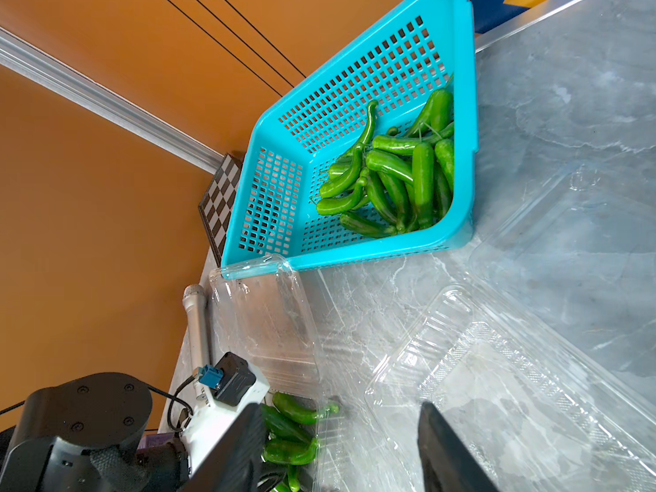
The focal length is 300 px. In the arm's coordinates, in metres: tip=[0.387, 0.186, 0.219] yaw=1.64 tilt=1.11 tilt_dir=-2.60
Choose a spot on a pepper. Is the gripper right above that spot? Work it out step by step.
Pepper: pixel (280, 425)
Spot straight below the gripper: (520, 415)
Error right in the picture ≈ -0.256 m
Error up in the picture ≈ -0.015 m
Picture right, in the arm's axes = (cos(yaw), sin(yaw)) = (cos(1.64), sin(1.64)) = (-0.069, 0.998)
Picture up, in the arm's axes = (-sin(yaw), cos(yaw)) = (-0.998, -0.069)
Move = error right * picture right + error up * picture up = -0.256 * (-0.069, 0.998) + (-0.015) * (-0.998, -0.069) = (0.033, -0.254) m
Goal = tip + move = (0.387, 0.186) + (0.033, -0.254) = (0.420, -0.068) m
Distance to move = sqrt(0.033^2 + (-0.254)^2) = 0.256 m
Lined up (within 0.02 m)? 0.256 >= 0.02, so no
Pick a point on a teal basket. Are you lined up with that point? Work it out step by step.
Teal basket: pixel (416, 48)
Spot straight below the gripper: (520, 415)
Error right in the picture ≈ -0.007 m
Error up in the picture ≈ 0.347 m
Picture right, in the arm's axes = (cos(yaw), sin(yaw)) = (cos(1.64), sin(1.64)) = (-0.069, 0.998)
Picture up, in the arm's axes = (-sin(yaw), cos(yaw)) = (-0.998, -0.069)
Move = error right * picture right + error up * picture up = -0.007 * (-0.069, 0.998) + 0.347 * (-0.998, -0.069) = (-0.346, -0.031) m
Goal = tip + move = (0.387, 0.186) + (-0.346, -0.031) = (0.041, 0.155) m
Distance to move = sqrt((-0.346)^2 + (-0.031)^2) = 0.347 m
Lined up (within 0.02 m)? 0.347 >= 0.02, so no
